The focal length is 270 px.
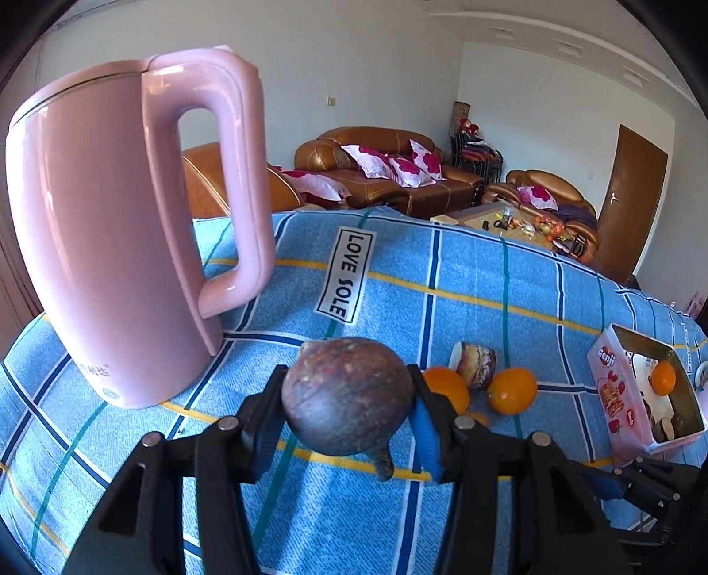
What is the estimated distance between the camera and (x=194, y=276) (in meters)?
0.160

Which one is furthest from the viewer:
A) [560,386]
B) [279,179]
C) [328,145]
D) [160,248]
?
[328,145]

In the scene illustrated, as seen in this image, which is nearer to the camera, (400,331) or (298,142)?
(400,331)

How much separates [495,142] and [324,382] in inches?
176.33

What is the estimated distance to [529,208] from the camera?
92.87 inches

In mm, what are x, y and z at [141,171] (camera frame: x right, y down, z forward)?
(-104, -66, 96)

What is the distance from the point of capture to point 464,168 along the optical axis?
320.2 centimetres

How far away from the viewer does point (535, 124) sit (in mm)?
2519

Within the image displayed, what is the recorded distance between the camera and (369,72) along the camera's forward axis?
80.67 inches

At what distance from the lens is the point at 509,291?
23.6 cm

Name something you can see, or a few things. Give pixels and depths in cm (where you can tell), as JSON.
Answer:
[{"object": "dark purple-brown round fruit", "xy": [348, 394], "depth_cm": 8.1}, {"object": "orange", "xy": [663, 377]}, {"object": "tall pink kettle", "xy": [111, 230]}]

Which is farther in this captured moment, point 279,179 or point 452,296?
point 279,179

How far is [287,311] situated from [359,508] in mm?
162

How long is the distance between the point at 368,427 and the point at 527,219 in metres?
2.185

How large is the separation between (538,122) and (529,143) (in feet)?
1.290

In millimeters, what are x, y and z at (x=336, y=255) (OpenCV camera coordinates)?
(-9, -43, 247)

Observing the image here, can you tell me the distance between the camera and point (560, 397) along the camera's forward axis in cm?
17.2

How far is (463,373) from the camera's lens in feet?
0.564
